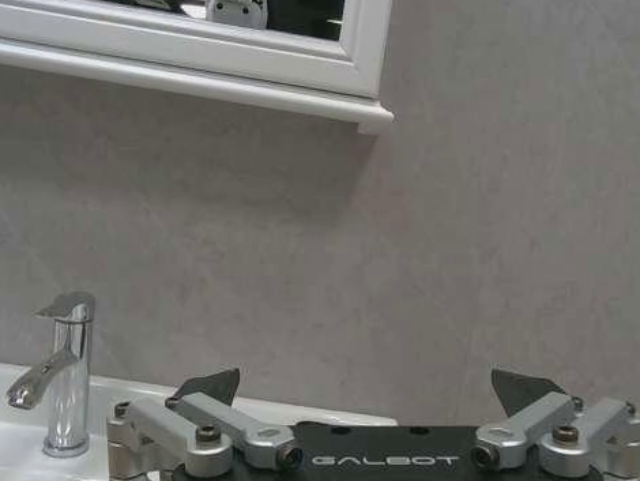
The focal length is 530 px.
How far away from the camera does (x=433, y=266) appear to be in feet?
2.238

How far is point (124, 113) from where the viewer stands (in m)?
0.677

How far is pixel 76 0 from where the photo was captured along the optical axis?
564mm

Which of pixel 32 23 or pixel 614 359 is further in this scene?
pixel 614 359

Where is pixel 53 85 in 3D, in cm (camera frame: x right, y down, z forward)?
(-33.1, -19.3, 68.0)

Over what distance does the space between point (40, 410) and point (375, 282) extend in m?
0.449

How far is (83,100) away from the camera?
0.679 metres

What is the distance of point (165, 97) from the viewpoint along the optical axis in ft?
2.209

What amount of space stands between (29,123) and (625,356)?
2.709ft

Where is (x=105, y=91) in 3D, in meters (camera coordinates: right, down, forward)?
(-0.266, -0.184, 0.676)

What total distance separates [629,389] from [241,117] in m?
0.621

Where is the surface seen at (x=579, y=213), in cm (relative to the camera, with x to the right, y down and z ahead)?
(33.4, -3.5, 67.4)

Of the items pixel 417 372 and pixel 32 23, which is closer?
pixel 32 23

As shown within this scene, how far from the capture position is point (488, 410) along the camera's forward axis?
27.31 inches

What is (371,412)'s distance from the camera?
2.282 ft

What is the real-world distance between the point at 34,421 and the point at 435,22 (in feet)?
2.304

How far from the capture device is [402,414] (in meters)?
0.695

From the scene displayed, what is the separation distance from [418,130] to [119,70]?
35.0 cm

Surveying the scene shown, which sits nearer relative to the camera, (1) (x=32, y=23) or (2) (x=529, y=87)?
(1) (x=32, y=23)

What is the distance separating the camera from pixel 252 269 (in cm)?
68.6

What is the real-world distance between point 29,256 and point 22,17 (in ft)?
0.954
